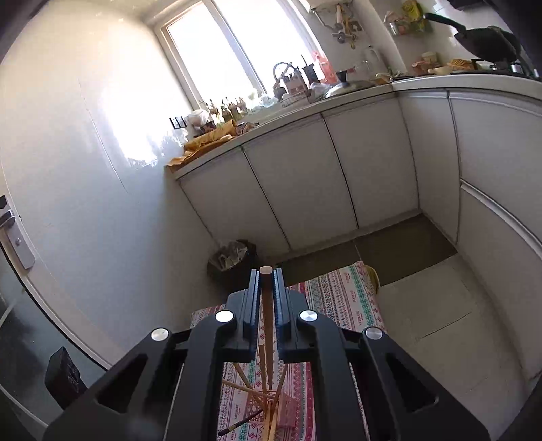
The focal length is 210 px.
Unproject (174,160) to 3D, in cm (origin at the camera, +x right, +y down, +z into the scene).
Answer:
(-50.1, -34.3, 100.4)

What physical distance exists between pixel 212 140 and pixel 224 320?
3.971 ft

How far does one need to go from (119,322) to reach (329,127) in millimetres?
1109

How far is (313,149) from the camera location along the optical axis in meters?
0.896

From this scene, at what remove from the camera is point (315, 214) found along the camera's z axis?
106.0cm

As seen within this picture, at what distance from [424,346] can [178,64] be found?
2286 mm

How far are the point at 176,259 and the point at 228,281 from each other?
273 millimetres

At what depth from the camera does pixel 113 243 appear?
574 mm

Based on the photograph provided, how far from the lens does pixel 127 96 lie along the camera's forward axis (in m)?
0.753

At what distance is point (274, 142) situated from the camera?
899 millimetres

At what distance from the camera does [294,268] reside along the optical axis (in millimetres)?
1184

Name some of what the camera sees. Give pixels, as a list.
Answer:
- dark-tipped chopstick (240, 422)

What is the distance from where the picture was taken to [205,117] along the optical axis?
1355 millimetres

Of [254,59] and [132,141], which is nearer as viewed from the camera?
[132,141]

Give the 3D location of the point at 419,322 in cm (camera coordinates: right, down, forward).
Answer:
(57.1, 37.0, 56.7)

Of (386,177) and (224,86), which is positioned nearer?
(386,177)

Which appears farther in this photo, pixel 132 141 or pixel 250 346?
pixel 132 141

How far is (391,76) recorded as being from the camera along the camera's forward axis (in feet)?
2.522
